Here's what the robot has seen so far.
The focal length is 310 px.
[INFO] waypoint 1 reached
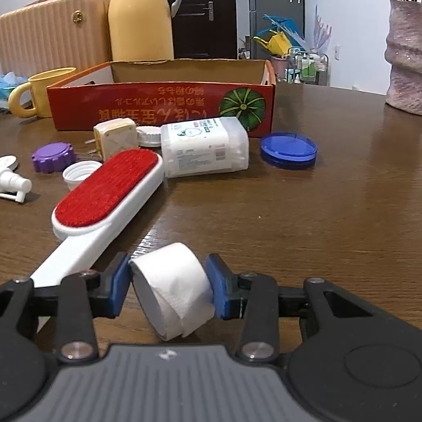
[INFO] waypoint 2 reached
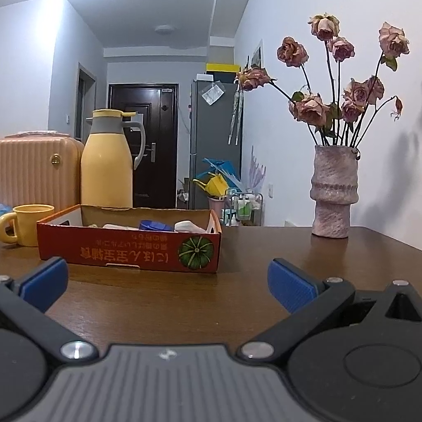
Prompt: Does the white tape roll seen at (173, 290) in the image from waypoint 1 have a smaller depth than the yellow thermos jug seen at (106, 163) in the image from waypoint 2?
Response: yes

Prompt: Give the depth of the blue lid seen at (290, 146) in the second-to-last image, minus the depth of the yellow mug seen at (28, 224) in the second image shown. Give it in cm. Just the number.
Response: -26.8

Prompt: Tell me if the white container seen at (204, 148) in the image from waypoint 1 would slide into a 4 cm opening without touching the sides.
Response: no

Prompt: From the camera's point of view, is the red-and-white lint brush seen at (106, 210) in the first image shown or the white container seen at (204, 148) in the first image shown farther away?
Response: white container

